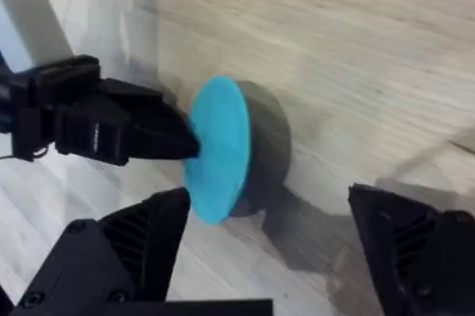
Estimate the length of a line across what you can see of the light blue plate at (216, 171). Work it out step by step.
Physical size ≈ 11.3 cm
Edges: (210, 222), (227, 78)
Apparent size = sqrt((227 - 210)^2 + (222 - 78)^2) = 145 px
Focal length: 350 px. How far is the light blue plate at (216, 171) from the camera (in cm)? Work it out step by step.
Distance = focal length * physical size / apparent size = 350 * 11.3 / 145 = 27.3 cm
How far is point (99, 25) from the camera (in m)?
0.390
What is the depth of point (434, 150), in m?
0.219
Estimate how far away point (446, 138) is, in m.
0.215
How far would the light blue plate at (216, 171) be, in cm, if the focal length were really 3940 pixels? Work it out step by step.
Distance = focal length * physical size / apparent size = 3940 * 11.3 / 145 = 307.0 cm
